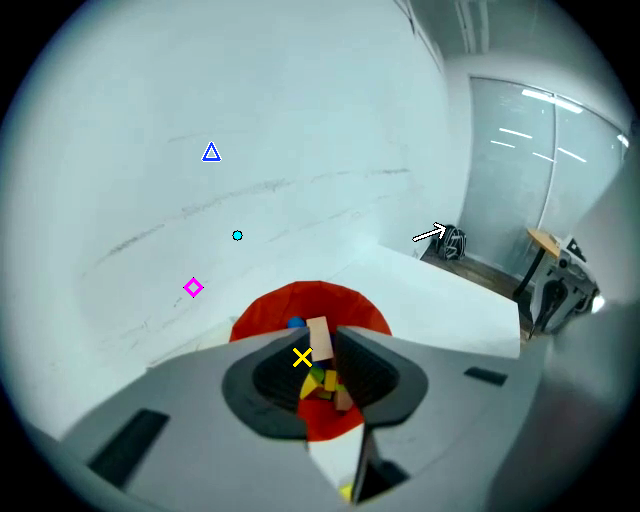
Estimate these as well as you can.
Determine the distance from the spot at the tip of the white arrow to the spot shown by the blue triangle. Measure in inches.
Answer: about 92.0 in
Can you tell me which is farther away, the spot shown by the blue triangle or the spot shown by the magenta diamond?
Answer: the spot shown by the magenta diamond
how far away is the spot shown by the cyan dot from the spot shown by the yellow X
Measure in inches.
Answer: about 9.2 in
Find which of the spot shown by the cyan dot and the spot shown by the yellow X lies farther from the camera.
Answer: the spot shown by the cyan dot
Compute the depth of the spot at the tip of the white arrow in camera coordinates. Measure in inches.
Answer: about 65.4 in
